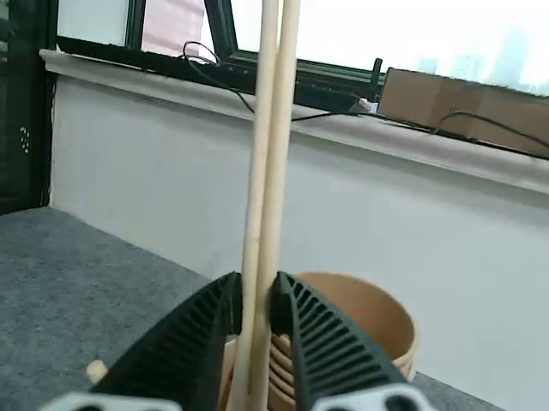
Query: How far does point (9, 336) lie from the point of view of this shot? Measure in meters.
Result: Depth: 0.404 meters.
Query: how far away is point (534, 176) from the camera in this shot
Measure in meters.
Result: It's roughly 0.361 meters from the lens.
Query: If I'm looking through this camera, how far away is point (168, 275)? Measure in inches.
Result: About 23.7 inches.
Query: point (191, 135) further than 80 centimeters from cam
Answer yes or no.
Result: no
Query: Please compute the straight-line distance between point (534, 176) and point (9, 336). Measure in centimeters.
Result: It comes to 54.8 centimeters.
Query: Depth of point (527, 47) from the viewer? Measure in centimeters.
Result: Close to 70.8 centimeters.
